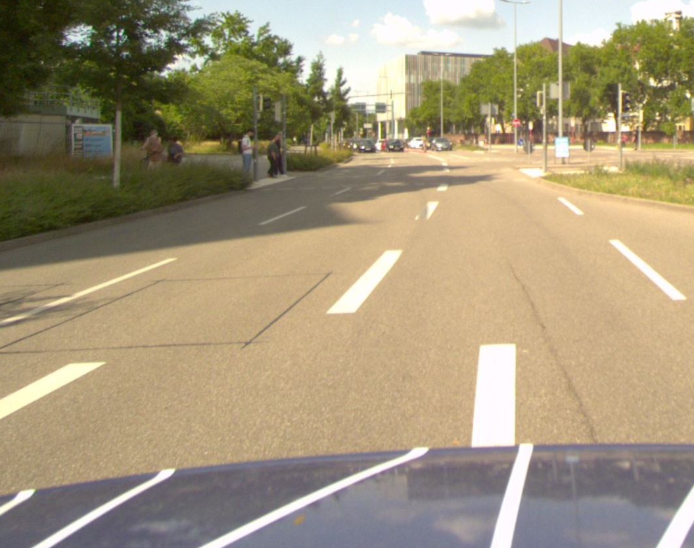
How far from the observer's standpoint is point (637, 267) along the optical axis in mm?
6673

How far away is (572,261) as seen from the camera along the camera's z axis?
7.36 meters

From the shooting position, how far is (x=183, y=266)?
31.2 ft

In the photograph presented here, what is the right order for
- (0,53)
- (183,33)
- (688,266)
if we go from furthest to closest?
(0,53)
(183,33)
(688,266)

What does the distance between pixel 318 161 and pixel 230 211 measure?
48.1 feet

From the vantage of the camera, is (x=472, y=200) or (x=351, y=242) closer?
(x=351, y=242)

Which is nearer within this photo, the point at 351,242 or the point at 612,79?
the point at 351,242

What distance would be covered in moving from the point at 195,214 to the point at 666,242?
11.0m

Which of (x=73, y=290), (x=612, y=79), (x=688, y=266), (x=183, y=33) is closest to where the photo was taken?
(x=688, y=266)

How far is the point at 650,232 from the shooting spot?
8779 mm

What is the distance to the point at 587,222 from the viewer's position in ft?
33.9

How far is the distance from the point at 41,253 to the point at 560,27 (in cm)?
2160

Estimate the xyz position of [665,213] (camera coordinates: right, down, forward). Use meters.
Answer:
(6.05, -0.98, 10.40)

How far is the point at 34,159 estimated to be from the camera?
2528 cm

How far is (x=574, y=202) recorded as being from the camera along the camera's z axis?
13.1m

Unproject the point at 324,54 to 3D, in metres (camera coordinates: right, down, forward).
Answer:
(-1.09, -11.60, 32.21)

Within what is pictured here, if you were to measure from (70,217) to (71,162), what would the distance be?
14885 millimetres

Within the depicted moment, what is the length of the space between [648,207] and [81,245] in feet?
33.8

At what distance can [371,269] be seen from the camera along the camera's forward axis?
813 centimetres

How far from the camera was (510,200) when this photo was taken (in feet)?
47.4

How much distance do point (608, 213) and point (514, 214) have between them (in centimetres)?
194

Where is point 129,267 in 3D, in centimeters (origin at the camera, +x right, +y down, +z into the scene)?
(-279, -19, 971)

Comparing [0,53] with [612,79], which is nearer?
[0,53]
